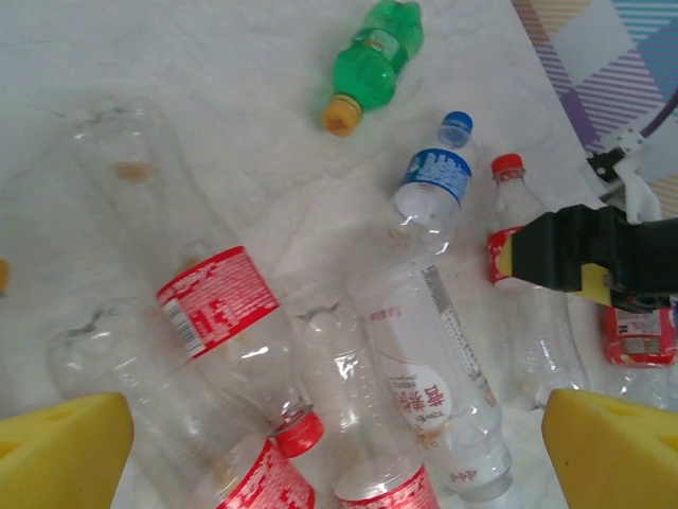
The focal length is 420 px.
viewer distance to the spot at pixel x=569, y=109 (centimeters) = 64
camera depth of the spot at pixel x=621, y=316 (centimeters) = 44
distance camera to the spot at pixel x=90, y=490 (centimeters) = 8
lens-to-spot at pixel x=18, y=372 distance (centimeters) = 23
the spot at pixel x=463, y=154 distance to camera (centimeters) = 38
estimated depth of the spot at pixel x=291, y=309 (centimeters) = 31
